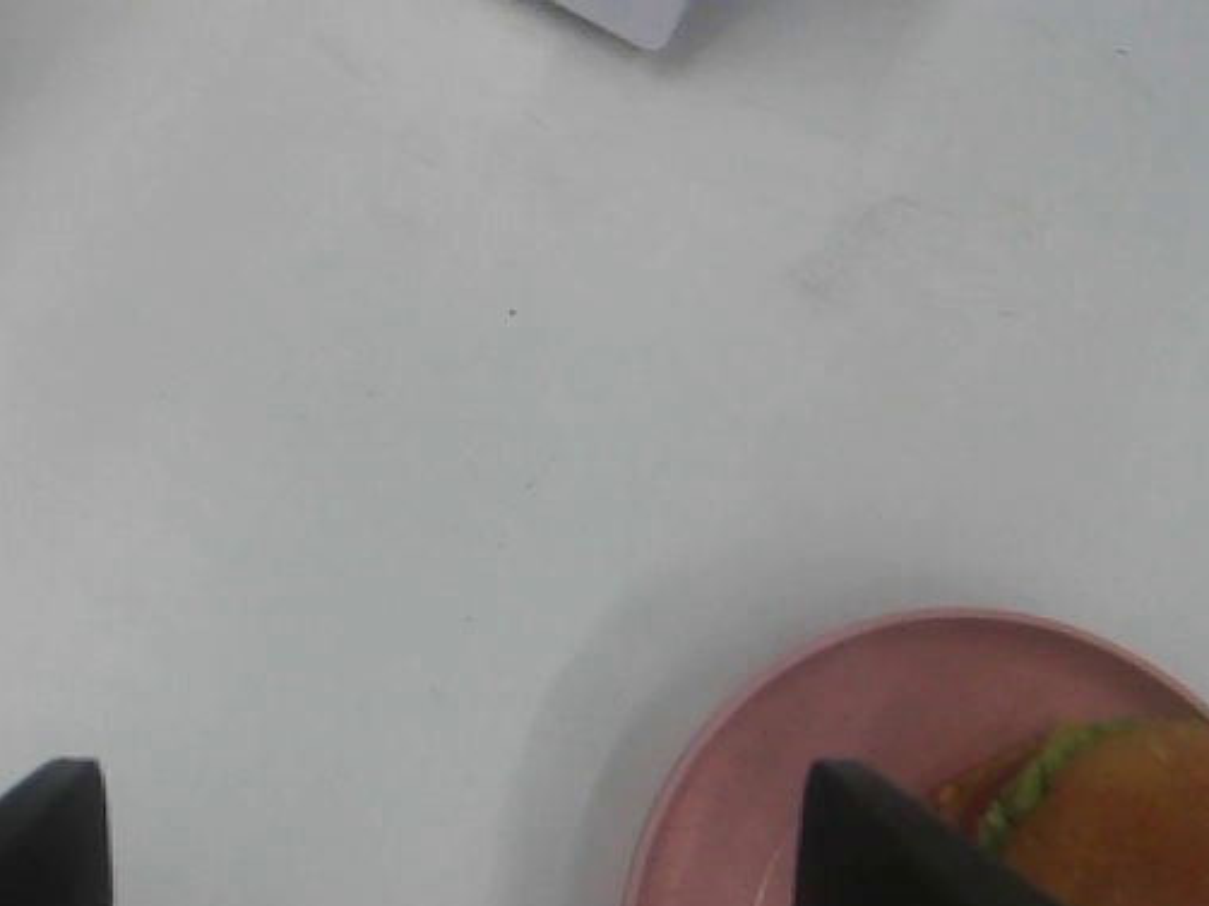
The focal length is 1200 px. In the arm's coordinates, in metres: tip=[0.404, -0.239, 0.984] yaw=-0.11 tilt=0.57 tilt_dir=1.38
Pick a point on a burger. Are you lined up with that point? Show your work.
Burger: at (1109, 811)
Where the gripper would land: (396, 799)
Gap right in the picture: about 0.162 m
Gap up in the picture: about 0.000 m
Picture right, in the arm's axes = (cos(yaw), sin(yaw)) = (cos(-0.11), sin(-0.11)) = (0.994, -0.110)
Picture up, in the arm's axes = (-sin(yaw), cos(yaw)) = (0.110, 0.994)
Move = gap right * picture right + gap up * picture up = 0.162 * (0.994, -0.110) + 0.000 * (0.110, 0.994) = (0.161, -0.018) m
Target = tip + move = (0.404, -0.239) + (0.161, -0.018) = (0.565, -0.257) m
Distance to move = sqrt(0.161^2 + (-0.018)^2) = 0.162 m
Lined up (within 0.02 m)? 0.162 >= 0.02, so no
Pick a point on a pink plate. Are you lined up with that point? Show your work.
Pink plate: at (921, 695)
Where the gripper would land: (396, 799)
Gap right in the picture: about 0.158 m
Gap up in the picture: about 0.032 m
Picture right, in the arm's axes = (cos(yaw), sin(yaw)) = (cos(-0.11), sin(-0.11)) = (0.994, -0.110)
Picture up, in the arm's axes = (-sin(yaw), cos(yaw)) = (0.110, 0.994)
Move = gap right * picture right + gap up * picture up = 0.158 * (0.994, -0.110) + 0.032 * (0.110, 0.994) = (0.161, 0.014) m
Target = tip + move = (0.404, -0.239) + (0.161, 0.014) = (0.565, -0.225) m
Distance to move = sqrt(0.161^2 + 0.014^2) = 0.162 m
Lined up (within 0.02 m)? 0.162 >= 0.02, so no
